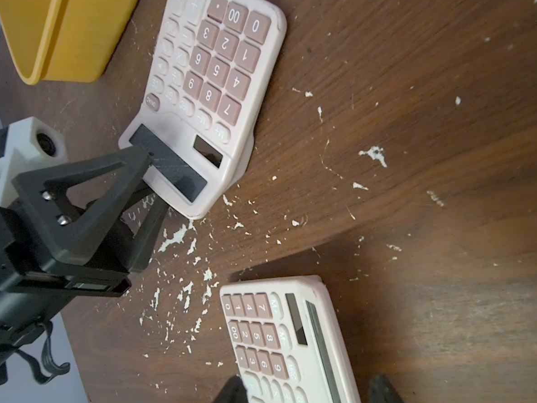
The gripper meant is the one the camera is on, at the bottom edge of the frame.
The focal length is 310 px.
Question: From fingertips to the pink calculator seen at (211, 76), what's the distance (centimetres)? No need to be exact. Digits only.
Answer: 20

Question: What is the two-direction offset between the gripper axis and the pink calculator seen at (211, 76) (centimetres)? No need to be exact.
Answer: 7 to the left; 8 up

